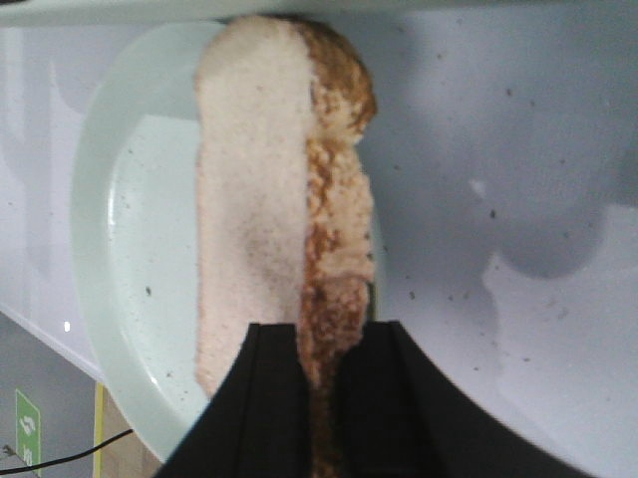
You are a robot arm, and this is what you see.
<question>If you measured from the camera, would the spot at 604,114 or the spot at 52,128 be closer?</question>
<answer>spot at 604,114</answer>
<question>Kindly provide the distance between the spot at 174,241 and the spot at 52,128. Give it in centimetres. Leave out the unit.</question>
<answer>13.2</answer>
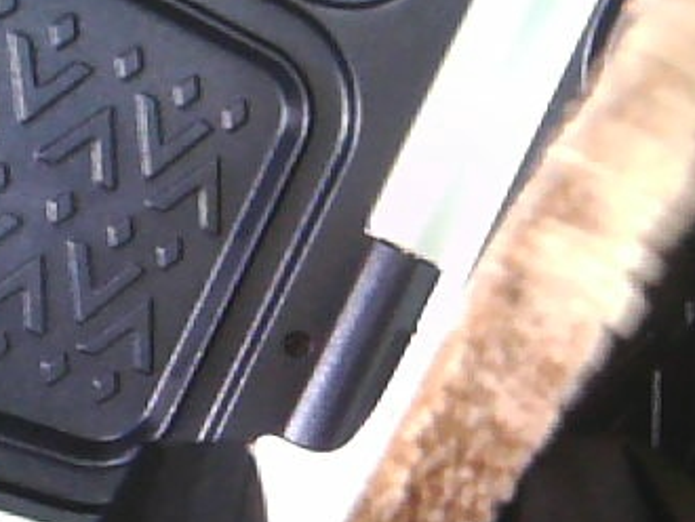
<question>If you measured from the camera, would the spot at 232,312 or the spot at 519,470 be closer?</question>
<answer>spot at 519,470</answer>
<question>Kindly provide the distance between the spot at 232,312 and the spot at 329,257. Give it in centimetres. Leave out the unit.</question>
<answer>2.5</answer>
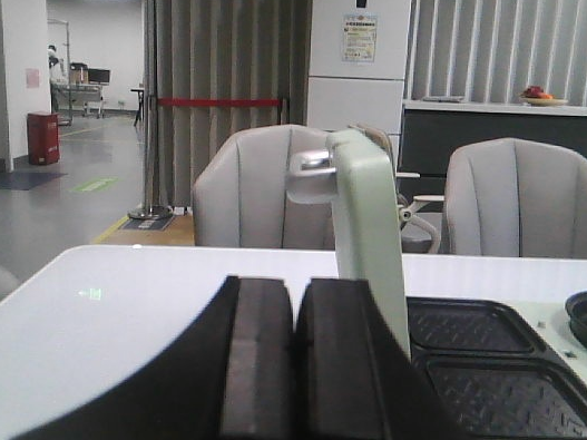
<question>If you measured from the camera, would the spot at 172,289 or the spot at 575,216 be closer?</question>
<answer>spot at 172,289</answer>
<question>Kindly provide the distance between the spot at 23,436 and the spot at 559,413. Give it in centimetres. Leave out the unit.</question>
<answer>43.4</answer>
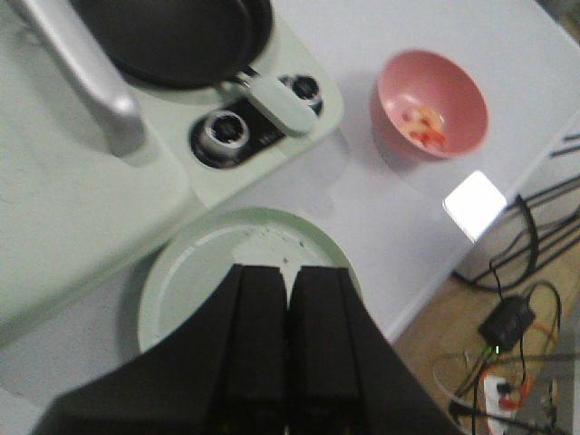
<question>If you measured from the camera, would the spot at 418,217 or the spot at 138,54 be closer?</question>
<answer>spot at 138,54</answer>
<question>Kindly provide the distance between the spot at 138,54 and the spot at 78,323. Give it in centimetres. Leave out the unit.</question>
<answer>21.1</answer>
